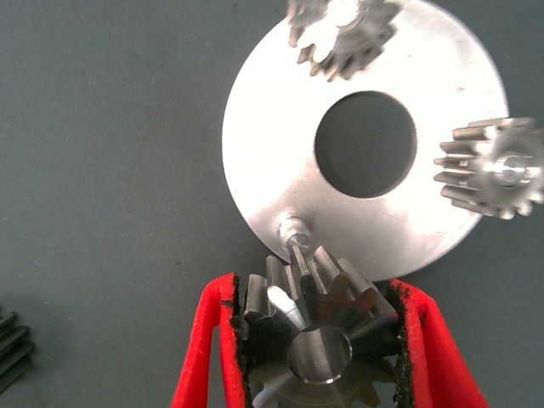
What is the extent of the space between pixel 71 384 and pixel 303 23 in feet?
0.75

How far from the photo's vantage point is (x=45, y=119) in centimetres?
16.6

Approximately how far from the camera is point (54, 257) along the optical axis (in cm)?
17.9

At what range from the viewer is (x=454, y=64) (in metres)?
0.16

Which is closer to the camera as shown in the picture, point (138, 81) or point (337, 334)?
point (337, 334)

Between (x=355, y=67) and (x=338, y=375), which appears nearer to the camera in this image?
(x=338, y=375)

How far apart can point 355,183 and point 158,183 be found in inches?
4.06

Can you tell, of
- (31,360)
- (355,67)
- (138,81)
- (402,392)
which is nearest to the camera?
(402,392)

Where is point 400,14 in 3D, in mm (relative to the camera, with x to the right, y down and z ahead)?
(59, -93, 157)

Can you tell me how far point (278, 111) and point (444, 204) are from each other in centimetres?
9.9

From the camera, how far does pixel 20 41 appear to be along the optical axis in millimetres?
160

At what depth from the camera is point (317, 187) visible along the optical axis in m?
0.17

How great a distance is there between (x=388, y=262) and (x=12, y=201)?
20.2cm

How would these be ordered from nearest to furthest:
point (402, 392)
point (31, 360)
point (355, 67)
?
1. point (402, 392)
2. point (355, 67)
3. point (31, 360)

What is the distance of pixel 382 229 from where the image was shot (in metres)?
0.17

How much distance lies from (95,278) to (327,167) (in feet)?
0.46

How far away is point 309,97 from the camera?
16.3cm

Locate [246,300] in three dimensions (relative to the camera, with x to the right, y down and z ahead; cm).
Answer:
(-0.8, 2.3, 8.2)

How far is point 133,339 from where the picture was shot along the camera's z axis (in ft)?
0.62

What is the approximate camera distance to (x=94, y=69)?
0.16 metres

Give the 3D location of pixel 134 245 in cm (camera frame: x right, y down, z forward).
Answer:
(-7.7, 2.0, 17.9)

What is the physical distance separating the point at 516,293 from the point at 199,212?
0.621 feet

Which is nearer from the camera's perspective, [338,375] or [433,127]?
[338,375]
